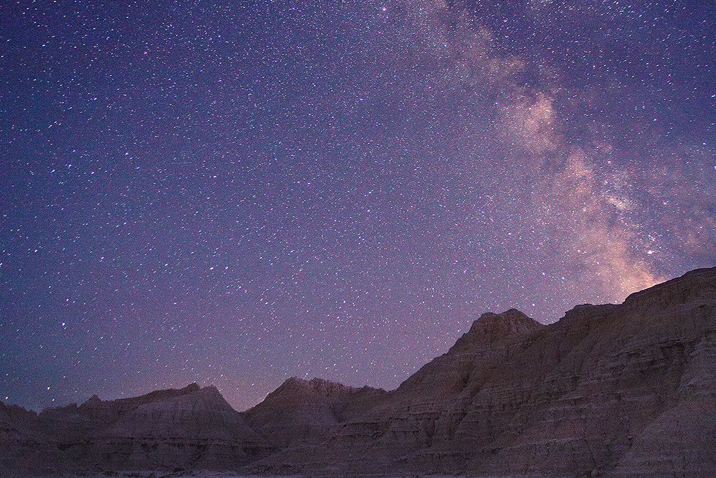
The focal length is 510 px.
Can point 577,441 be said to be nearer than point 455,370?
Yes

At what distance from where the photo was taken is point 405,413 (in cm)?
6671

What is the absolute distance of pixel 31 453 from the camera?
2292 cm

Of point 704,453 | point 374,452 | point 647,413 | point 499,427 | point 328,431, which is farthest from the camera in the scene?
point 328,431

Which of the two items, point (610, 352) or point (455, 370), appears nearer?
point (610, 352)

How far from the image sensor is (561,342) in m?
56.1

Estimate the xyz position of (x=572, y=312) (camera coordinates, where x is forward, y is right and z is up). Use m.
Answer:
(58.94, 24.83, -8.46)

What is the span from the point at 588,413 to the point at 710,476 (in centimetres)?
1356

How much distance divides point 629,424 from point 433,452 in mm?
26120

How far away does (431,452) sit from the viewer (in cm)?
5663

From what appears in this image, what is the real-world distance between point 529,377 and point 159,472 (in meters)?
54.3

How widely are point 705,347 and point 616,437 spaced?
27.5ft

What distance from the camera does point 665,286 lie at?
4476 centimetres

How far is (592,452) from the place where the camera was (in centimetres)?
3492

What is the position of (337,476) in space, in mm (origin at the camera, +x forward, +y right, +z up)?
(59092, -2216, -26747)

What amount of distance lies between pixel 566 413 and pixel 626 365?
19.4ft

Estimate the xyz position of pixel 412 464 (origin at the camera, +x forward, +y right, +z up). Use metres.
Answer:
(56.87, 6.04, -24.57)

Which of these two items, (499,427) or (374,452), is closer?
(499,427)

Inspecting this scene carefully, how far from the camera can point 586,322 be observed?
55498 millimetres

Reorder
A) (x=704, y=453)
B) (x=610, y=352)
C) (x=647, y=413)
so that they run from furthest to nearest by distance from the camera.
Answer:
(x=610, y=352) > (x=647, y=413) > (x=704, y=453)

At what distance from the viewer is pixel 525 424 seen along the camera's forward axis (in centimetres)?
4871

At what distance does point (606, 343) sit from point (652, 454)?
60.7 ft

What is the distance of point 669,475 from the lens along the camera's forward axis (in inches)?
1041
